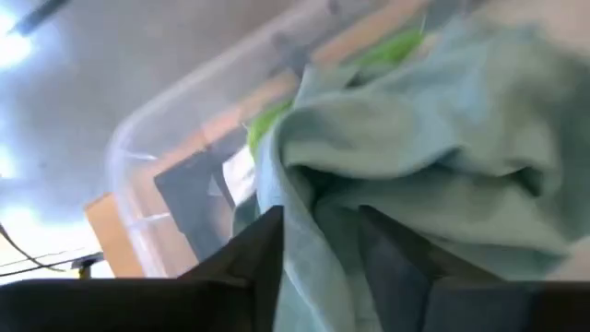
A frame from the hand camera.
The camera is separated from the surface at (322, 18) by 0.30m.
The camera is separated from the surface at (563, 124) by 0.14m.
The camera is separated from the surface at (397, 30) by 0.28m.
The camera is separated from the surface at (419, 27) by 0.28m.
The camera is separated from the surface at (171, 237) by 0.32m.
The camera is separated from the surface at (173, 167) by 0.33m.
